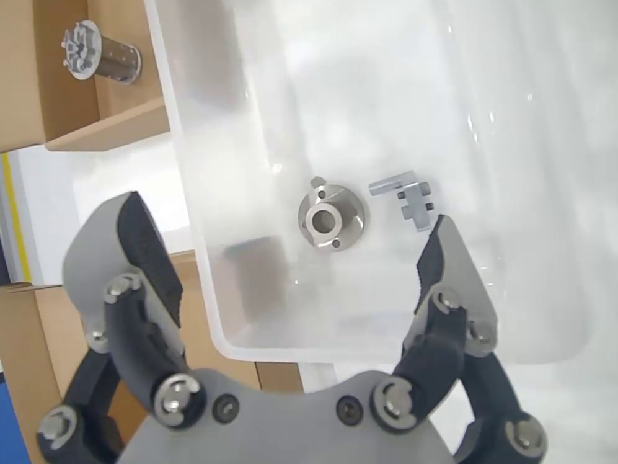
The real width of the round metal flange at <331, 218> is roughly 5.4 centimetres.
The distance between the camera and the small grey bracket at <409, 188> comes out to 21.2 centimetres.
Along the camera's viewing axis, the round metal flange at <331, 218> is 23.1 centimetres out.
